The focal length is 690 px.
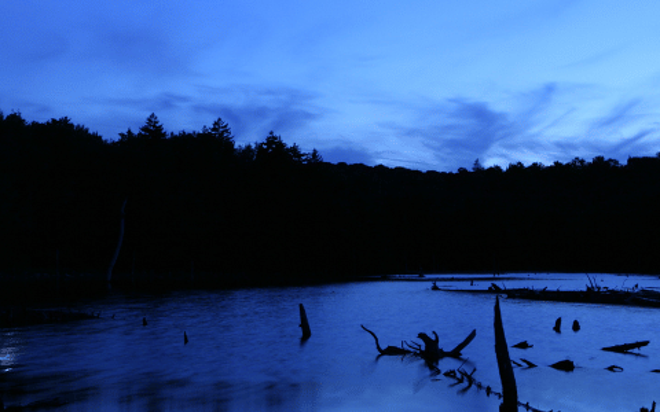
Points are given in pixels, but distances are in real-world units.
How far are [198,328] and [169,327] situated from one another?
5.51 feet

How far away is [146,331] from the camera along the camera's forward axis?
3469 centimetres

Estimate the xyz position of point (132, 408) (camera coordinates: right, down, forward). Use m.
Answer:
(-5.14, 5.34, 17.11)

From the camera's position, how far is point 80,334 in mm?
32658

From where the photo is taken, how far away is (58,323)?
122ft

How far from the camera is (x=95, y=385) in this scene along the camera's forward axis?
20058mm

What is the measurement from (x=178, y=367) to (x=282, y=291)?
160 feet

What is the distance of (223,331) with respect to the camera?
36524 mm

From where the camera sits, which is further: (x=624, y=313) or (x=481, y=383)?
(x=624, y=313)

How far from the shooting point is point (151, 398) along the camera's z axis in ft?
60.6

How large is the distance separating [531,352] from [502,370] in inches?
669

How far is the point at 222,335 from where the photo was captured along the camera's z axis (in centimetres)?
3473

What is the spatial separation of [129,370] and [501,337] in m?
13.9

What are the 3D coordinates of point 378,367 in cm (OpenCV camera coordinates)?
(170, 603, 2548)

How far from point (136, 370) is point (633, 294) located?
56.7 m

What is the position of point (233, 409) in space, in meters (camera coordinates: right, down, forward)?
(-2.57, 5.43, 17.64)

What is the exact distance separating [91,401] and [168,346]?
12067 mm

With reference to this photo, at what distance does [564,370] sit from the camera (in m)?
25.4

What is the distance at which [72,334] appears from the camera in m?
32.5
